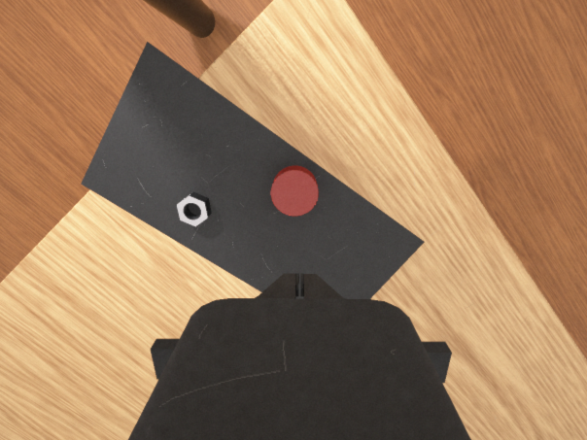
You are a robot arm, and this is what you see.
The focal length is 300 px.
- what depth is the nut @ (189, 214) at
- 42.4 cm
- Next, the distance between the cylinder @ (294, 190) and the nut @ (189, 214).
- 15.6 cm
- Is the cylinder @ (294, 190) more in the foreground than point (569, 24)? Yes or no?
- yes
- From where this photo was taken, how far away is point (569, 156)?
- 104.5 cm
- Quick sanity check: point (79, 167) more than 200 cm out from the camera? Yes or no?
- no
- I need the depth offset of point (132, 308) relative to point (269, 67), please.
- 12.7 cm
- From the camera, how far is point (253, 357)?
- 7.1 cm
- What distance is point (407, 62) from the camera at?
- 95.3 cm
